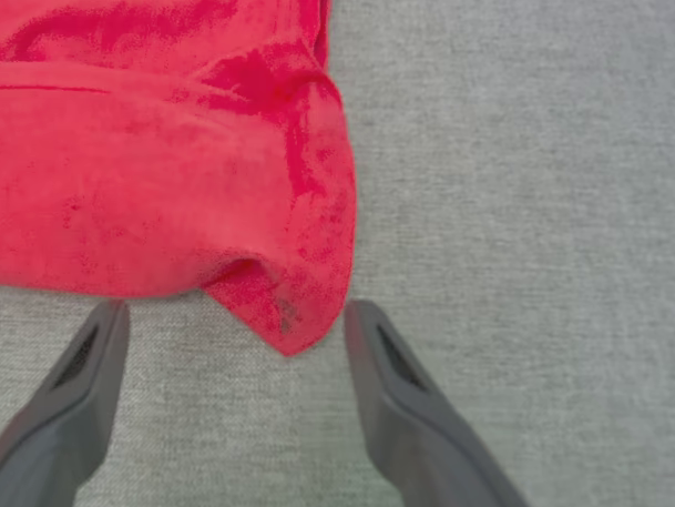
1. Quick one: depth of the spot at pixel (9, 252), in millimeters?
~133 mm.
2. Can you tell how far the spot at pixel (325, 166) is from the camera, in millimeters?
~155 mm.
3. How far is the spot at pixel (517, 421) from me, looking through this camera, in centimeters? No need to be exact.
~15 cm.
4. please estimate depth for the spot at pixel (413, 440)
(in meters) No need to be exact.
~0.08 m.
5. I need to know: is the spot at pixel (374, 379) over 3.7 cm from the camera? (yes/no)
Yes.
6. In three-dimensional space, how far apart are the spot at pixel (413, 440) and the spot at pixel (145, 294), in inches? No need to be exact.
~4 in.
